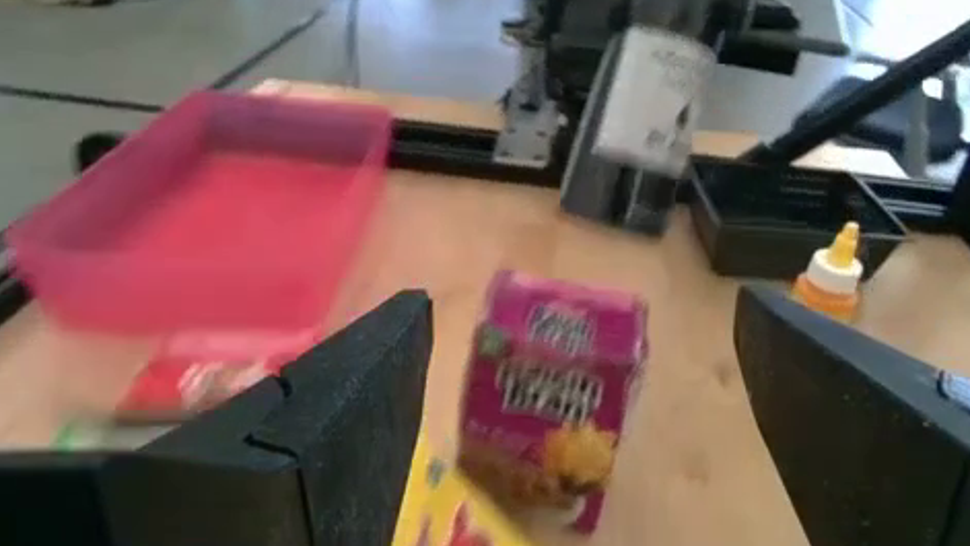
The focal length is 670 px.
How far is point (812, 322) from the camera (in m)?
0.09
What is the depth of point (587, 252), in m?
0.54
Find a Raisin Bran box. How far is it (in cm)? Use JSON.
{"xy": [555, 371], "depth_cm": 28.6}
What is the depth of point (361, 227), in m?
0.53
